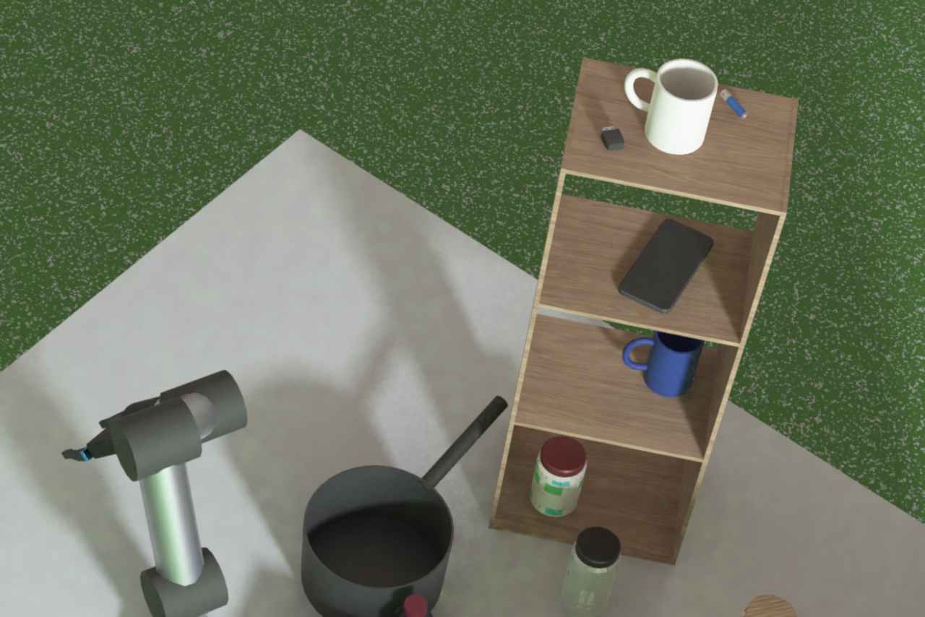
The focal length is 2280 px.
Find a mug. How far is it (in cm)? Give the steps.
Position in the image: (676, 104)
Edges: (665, 63), (687, 152)
Apparent span = √((687 - 665)² + (152 - 63)²) = 92 px
Physical span ≈ 10.7 cm
Distance from the camera = focal length × physical span / apparent span = 2280 × 10.7 / 92 = 265.2 cm
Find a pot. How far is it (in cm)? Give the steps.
Position in the image: (382, 534)
Edges: (330, 477), (452, 521)
Apparent span = √((452 - 330)² + (521 - 477)²) = 130 px
Physical span ≈ 17.4 cm
Distance from the camera = focal length × physical span / apparent span = 2280 × 17.4 / 130 = 305.2 cm
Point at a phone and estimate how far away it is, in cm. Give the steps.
Position in the image: (665, 266)
Edges: (642, 250), (689, 281)
Apparent span = √((689 - 642)² + (281 - 250)²) = 56 px
Physical span ≈ 7.2 cm
Distance from the camera = focal length × physical span / apparent span = 2280 × 7.2 / 56 = 293.1 cm
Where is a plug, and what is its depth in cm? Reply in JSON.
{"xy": [612, 139], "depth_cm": 265.0}
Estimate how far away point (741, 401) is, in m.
4.240
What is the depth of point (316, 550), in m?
3.114
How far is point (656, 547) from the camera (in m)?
3.176
